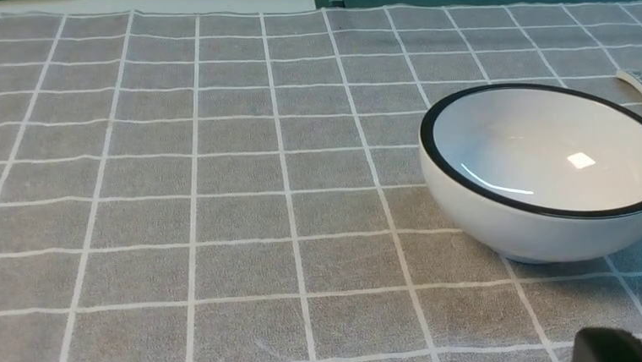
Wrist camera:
<question>How far is the surface at column 340, row 218 from where the picture was taken? No need to be exact.</question>
<answer>37 centimetres.</answer>
<question>Could you estimate how far the surface at column 462, row 46 is from the camera? No need to be exact.</question>
<answer>54 centimetres.</answer>
<question>If I'm looking through this camera, how far away is the surface at column 399, row 241? No need to be exact.</question>
<answer>36 centimetres.</answer>
<question>The surface at column 35, row 13 is how far from the camera? No need to be exact.</question>
<answer>55 centimetres.</answer>
<question>Which one is more in the foreground, the surface at column 198, row 69 or the surface at column 61, row 256?</question>
<answer>The surface at column 61, row 256.</answer>
<question>What's the z-distance of the surface at column 386, row 241 from the camera? No need to be exact.</question>
<answer>36 centimetres.</answer>
<question>What is the direct line distance between the surface at column 35, row 13 and the surface at column 386, row 241? No need to be exact.</question>
<answer>34 centimetres.</answer>
